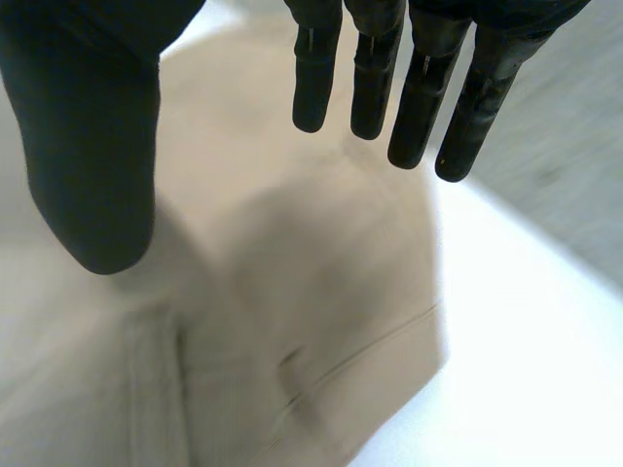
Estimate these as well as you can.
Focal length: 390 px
How far into the scene is the surface at (616, 118), counting from the camera? -> 18.7 inches
From where this photo was taken, how far away is the surface at (202, 20)? -> 26.8 inches
what is distance of the surface at (540, 107) to the camera -> 20.5 inches
Depth of the surface at (472, 207) from the viewer? -> 20.0 inches
What's the camera's distance to the surface at (584, 185)? -> 20.2 inches
